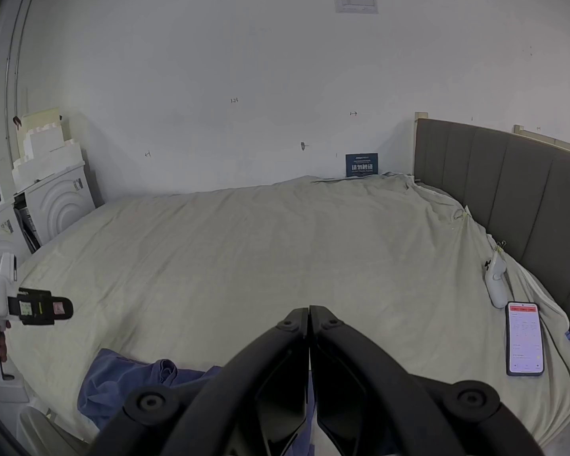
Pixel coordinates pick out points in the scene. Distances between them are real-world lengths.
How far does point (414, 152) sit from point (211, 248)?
100.8 centimetres

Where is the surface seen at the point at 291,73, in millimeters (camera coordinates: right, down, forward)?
(13, -757, 941)

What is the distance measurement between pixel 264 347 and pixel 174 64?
1.432 meters

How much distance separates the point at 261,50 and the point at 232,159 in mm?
602

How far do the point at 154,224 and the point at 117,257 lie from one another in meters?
0.242

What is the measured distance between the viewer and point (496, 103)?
792mm

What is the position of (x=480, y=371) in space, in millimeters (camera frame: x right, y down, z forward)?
(292, 236, 213)

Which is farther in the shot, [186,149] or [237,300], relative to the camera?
[186,149]

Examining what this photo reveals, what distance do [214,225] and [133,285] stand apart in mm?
350

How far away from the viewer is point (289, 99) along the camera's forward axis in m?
1.006

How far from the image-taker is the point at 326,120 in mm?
1036

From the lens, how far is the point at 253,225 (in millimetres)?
739

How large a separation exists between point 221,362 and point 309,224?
1.522 ft

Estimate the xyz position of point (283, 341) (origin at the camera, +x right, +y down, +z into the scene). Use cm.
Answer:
(-0.2, 4.2, 7.7)

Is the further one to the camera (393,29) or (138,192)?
(138,192)

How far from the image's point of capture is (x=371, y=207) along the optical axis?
2.369ft

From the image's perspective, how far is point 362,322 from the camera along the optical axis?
1.209 feet

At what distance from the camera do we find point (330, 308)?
41.1 cm

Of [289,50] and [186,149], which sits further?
[186,149]

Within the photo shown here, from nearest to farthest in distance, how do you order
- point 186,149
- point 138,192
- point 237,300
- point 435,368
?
point 435,368, point 237,300, point 186,149, point 138,192

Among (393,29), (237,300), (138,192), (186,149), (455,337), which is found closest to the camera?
(455,337)

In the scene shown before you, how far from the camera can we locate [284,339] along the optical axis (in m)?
0.078

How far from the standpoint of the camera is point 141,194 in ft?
4.463
